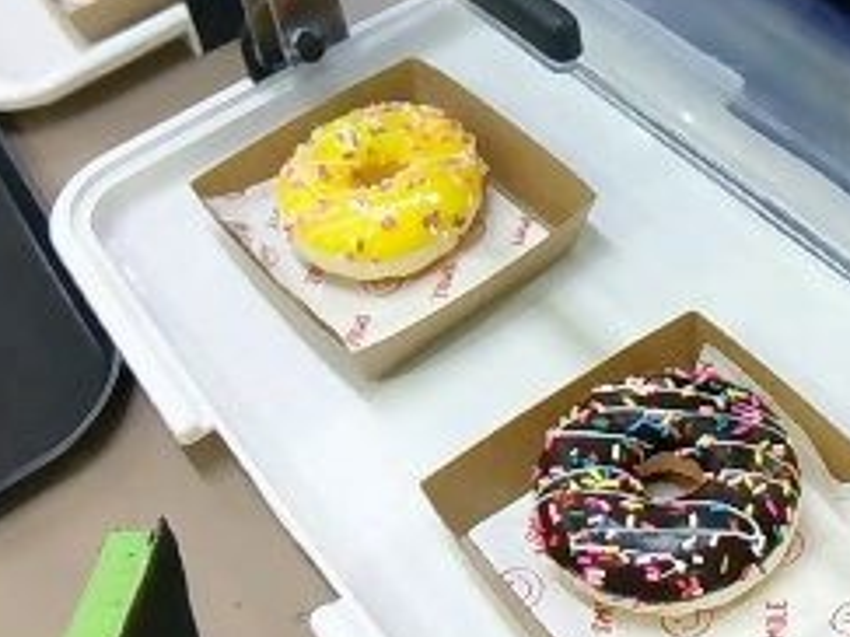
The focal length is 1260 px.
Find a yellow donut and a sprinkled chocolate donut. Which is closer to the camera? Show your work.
Yellow donut: at (383, 183), depth ≈ 55.3 cm
Sprinkled chocolate donut: at (711, 540), depth ≈ 41.1 cm
Comparison: 41.1 < 55.3
Answer: sprinkled chocolate donut
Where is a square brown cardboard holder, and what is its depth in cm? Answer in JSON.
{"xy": [529, 176], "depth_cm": 56.5}
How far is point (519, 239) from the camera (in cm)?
55.7
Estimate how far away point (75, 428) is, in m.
0.490
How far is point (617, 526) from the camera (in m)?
0.415
